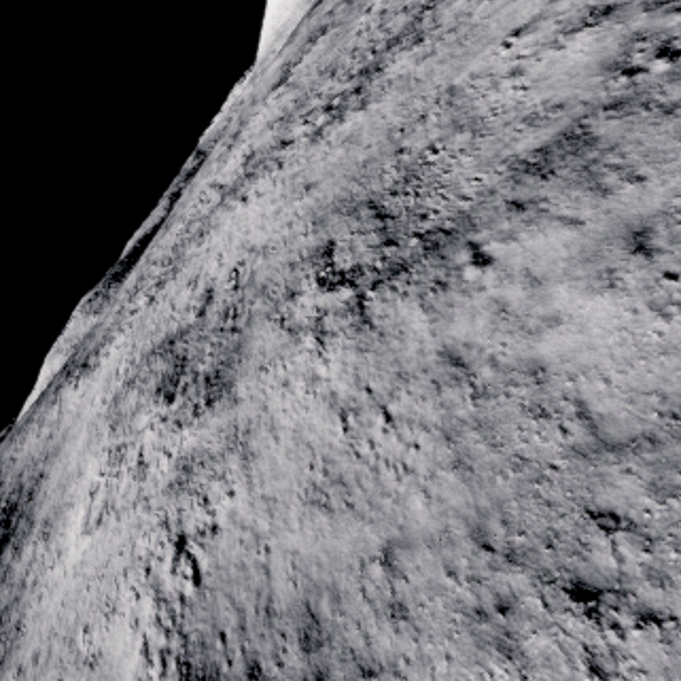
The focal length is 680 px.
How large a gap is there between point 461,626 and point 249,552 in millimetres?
7494

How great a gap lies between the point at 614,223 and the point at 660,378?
377 centimetres

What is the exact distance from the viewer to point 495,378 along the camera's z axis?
1293cm

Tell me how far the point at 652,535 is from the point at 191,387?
878 inches

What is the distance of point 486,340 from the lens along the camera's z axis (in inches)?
541

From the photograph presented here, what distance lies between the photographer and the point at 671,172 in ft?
39.6

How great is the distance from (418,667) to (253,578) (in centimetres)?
617

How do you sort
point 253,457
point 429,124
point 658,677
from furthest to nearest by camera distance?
point 429,124 → point 253,457 → point 658,677

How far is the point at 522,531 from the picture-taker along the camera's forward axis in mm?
10536

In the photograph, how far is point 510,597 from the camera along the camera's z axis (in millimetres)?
10100

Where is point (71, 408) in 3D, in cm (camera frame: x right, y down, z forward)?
(-2455, 608, 6258)

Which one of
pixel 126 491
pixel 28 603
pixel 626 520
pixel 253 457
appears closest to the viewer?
pixel 626 520

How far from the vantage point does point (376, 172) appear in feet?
79.5

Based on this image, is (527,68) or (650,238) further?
(527,68)

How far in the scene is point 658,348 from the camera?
10.3m

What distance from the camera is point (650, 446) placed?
958 cm

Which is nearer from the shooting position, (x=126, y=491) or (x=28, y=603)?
(x=126, y=491)

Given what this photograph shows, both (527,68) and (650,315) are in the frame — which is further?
(527,68)

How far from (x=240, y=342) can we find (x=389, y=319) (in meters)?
10.2

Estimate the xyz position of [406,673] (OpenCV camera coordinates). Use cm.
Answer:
(105, 523, 1088)

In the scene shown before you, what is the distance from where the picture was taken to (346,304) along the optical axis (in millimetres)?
20098

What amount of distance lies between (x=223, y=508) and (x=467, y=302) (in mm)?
9265

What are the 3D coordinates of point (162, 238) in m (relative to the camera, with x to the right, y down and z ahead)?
(-20.15, -11.67, 76.88)
